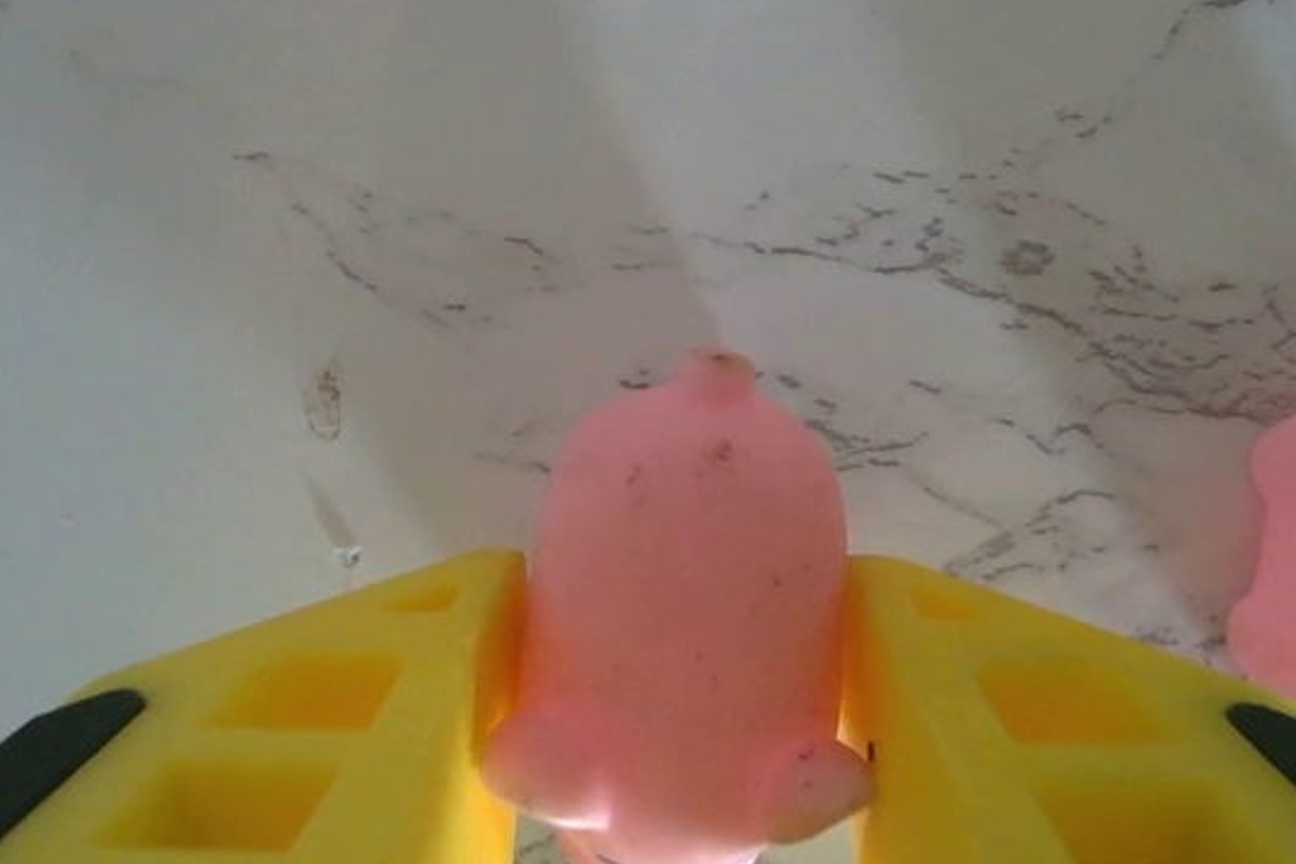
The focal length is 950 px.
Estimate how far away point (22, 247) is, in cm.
9.9
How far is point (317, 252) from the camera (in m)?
0.101
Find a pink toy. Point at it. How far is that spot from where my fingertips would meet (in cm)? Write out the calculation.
Where the fingertips would meet: at (684, 604), depth ≈ 9.5 cm
Pink toy: at (669, 742), depth ≈ 7.6 cm
Ahead = object depth - fingertip depth = 7.6 - 9.5 = -1.9 cm
Right of the fingertips ≈ -0.1 cm
Down from the fingertips ≈ 0.5 cm
Distance = sqrt(ahead^2 + right^2 + down^2) = sqrt((-1.9)^2 + (-0.1)^2 + 0.5^2) = 2.0 cm
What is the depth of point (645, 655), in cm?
7.7
